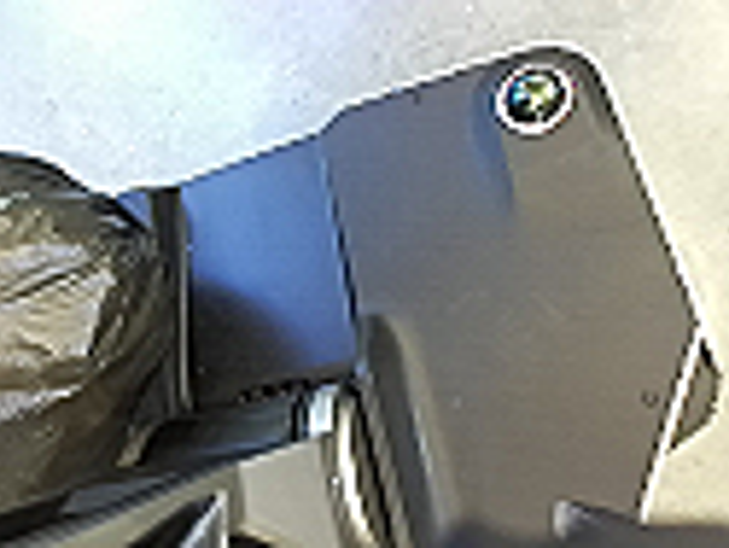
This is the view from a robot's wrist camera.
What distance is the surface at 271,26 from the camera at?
About 82.3 centimetres from the camera.
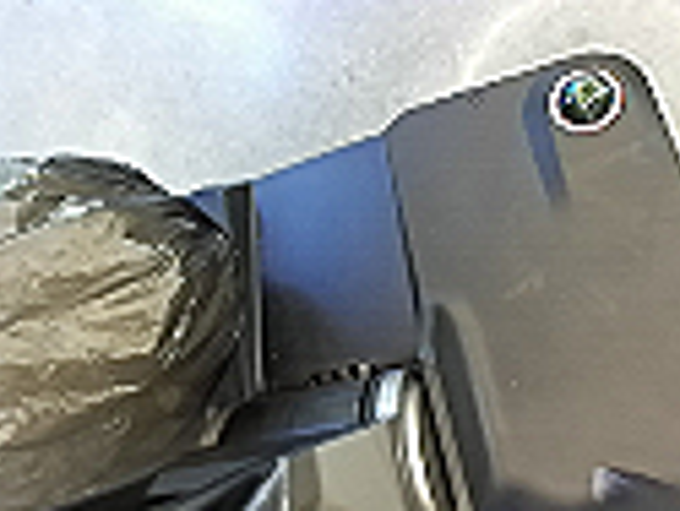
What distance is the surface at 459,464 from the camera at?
About 38.0 centimetres from the camera.
